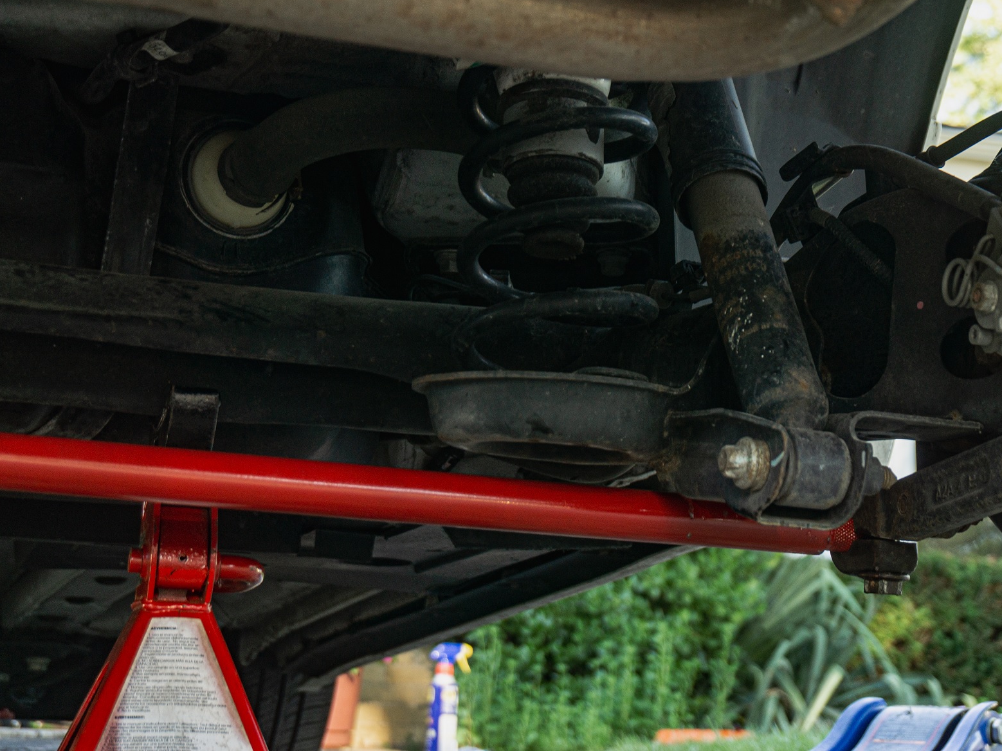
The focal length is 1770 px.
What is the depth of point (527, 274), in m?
1.45
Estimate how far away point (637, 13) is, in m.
0.88
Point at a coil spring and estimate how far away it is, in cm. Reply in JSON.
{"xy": [548, 207], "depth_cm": 115.3}
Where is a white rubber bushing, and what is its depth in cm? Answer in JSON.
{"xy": [218, 194], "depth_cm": 129.9}
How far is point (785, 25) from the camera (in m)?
0.87
